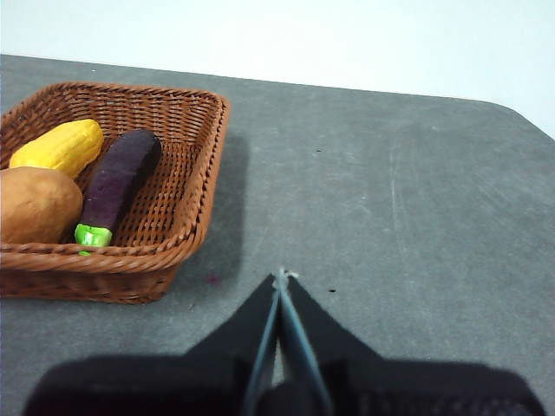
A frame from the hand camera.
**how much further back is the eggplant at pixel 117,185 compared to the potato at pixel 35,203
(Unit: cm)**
5.6 centimetres

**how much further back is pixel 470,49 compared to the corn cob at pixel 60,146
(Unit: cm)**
33.8 centimetres

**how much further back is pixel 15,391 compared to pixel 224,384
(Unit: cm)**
15.5 centimetres

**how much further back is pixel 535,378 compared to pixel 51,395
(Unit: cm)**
19.6 centimetres

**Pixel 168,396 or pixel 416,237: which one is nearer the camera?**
pixel 168,396

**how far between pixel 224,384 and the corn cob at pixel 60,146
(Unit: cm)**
33.8 centimetres

